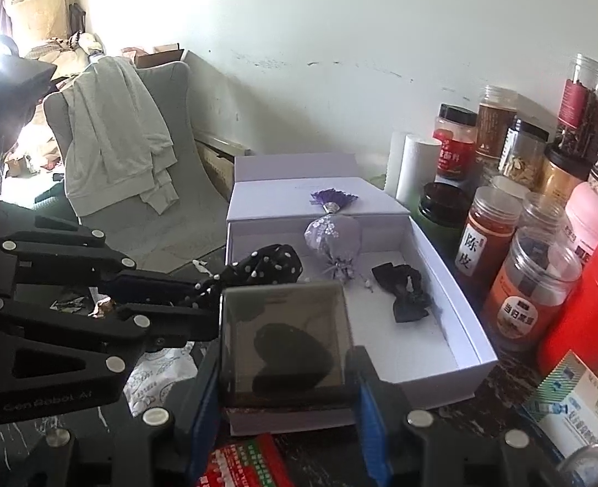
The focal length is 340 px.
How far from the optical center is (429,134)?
1.771 feet

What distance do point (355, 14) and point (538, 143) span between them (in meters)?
0.411

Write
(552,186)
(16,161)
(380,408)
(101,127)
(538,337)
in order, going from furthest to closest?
(16,161) → (101,127) → (552,186) → (538,337) → (380,408)

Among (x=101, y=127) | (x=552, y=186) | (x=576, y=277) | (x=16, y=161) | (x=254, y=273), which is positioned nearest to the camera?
(x=254, y=273)

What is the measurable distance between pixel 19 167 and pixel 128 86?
1377mm

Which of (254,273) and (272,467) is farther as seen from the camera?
(272,467)

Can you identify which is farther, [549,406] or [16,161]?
[16,161]

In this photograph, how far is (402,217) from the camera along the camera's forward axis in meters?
0.409

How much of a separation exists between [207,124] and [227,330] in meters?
1.106

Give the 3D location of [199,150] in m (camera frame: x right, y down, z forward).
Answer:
(-0.346, -0.331, 1.120)

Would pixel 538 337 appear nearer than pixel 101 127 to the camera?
Yes

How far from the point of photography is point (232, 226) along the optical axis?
385 millimetres

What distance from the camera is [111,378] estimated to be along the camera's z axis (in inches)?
3.72

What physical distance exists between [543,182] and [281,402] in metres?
0.448

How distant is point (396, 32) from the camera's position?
49.5cm

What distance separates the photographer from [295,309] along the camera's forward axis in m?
0.110

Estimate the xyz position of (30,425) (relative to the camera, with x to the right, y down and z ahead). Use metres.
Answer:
(-0.260, 0.172, 0.211)

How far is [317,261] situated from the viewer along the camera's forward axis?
1.340ft

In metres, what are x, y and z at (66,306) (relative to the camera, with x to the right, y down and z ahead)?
(-0.736, 0.192, 0.870)

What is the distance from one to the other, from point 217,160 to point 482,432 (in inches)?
40.41

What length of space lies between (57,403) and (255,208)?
358 millimetres

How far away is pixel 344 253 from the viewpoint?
37.1cm

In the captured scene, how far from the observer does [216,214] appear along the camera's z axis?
3.235 ft
